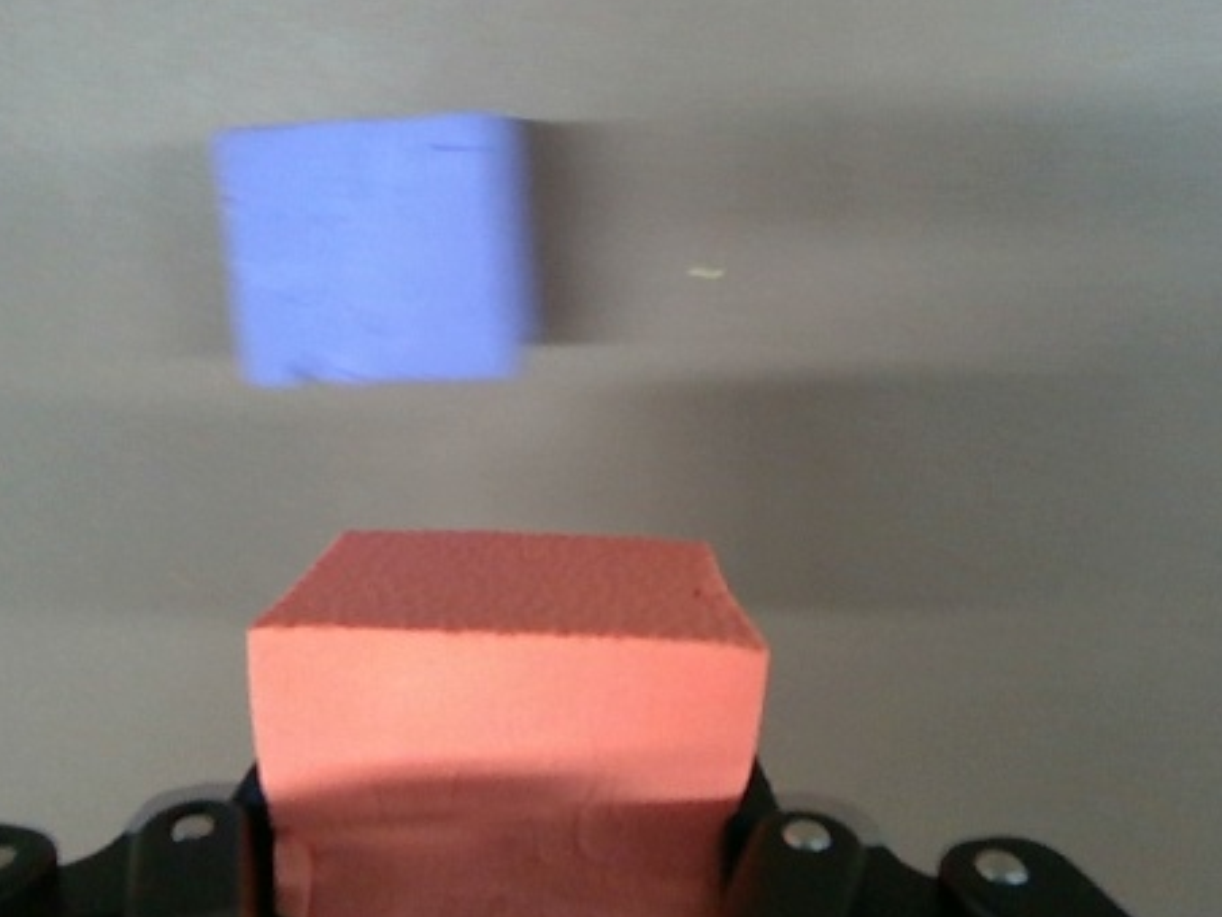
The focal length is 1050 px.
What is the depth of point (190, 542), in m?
0.315
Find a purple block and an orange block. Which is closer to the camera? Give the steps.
Purple block: at (379, 250), depth ≈ 23.0 cm
Orange block: at (501, 758), depth ≈ 12.3 cm
Compare the depths: 12.3 < 23.0
Closer: orange block
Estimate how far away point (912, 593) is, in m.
0.308
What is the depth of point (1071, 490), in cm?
29.9
